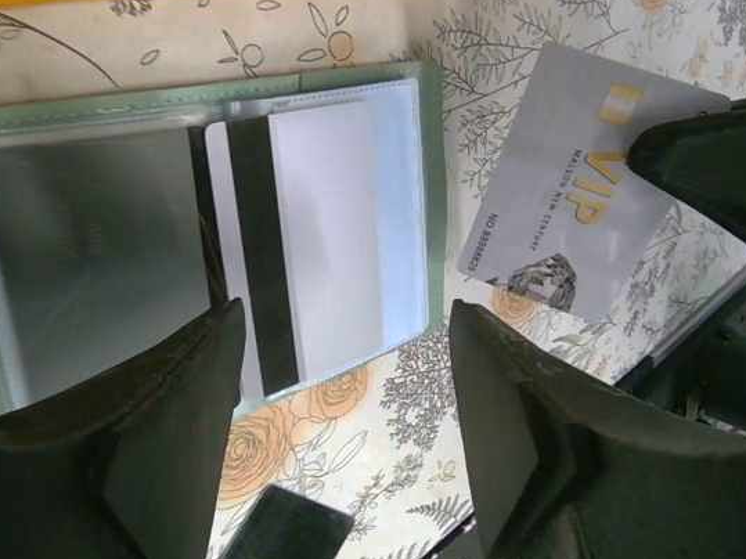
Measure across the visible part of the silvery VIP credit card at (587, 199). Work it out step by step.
True size ≈ 8.2 cm
Opposite edges: (548, 303), (638, 69)
Apparent size = sqrt((638 - 548)^2 + (303 - 69)^2) = 251 px
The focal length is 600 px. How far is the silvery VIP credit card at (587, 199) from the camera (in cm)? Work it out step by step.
Depth = focal length * true size / apparent size = 600 * 8.2 / 251 = 19.6 cm
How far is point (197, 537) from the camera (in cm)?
10.5
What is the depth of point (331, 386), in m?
0.217
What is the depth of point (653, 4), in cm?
29.7
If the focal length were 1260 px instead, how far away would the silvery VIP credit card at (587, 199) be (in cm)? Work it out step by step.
Depth = focal length * true size / apparent size = 1260 * 8.2 / 251 = 41.2 cm
